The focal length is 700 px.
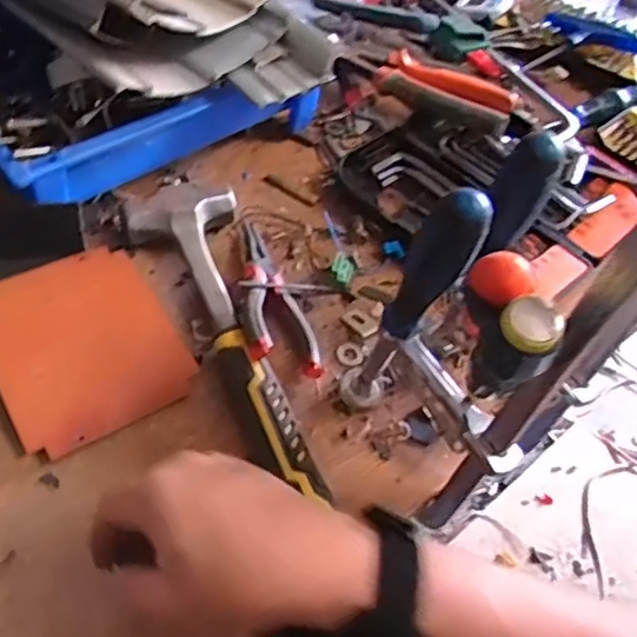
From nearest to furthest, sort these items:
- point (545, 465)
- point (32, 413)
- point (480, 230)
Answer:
point (480, 230)
point (32, 413)
point (545, 465)

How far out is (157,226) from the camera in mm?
535

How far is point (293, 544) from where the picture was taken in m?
0.305

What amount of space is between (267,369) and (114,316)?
4.63 inches

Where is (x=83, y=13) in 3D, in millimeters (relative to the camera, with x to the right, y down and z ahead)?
(-180, -233, 502)

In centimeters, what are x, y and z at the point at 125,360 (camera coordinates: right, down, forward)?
(-13.4, 2.9, 47.2)

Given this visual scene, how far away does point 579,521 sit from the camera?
1189 millimetres

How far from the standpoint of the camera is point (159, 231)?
0.538 m

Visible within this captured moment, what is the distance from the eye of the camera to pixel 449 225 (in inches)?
14.65

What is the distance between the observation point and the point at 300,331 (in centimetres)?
51.9

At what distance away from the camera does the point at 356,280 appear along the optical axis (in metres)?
0.573

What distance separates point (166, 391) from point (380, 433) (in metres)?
0.147

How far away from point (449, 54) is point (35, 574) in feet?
1.980

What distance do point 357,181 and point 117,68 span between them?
9.45 inches

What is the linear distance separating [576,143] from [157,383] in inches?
18.10

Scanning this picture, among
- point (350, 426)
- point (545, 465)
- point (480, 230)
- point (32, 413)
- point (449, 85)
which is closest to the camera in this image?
point (480, 230)

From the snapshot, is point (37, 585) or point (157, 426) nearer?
point (37, 585)

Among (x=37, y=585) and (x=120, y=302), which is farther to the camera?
(x=120, y=302)

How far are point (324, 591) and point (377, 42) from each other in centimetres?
61.0

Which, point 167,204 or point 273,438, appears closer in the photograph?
point 273,438

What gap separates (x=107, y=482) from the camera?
43.2 cm

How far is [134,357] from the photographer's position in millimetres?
474

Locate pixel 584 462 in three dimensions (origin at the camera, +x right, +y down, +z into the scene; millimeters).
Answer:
(438, 237, 1264)
